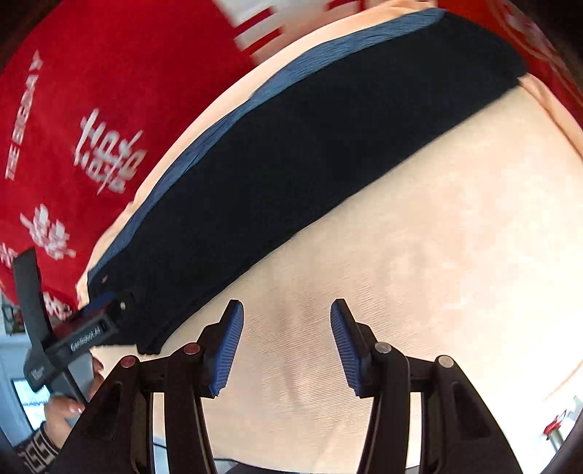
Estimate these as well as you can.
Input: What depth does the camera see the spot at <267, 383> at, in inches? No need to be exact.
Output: Approximately 6 inches.
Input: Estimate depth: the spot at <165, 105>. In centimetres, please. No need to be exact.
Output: Around 21 centimetres.
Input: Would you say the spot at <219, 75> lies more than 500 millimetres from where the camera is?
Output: No.
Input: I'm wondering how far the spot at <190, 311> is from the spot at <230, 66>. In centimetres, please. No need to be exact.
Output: About 27 centimetres, straight-line.
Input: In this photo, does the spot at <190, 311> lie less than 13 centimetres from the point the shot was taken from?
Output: No.
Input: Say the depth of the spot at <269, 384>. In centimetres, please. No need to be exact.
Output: It's 14 centimetres away.
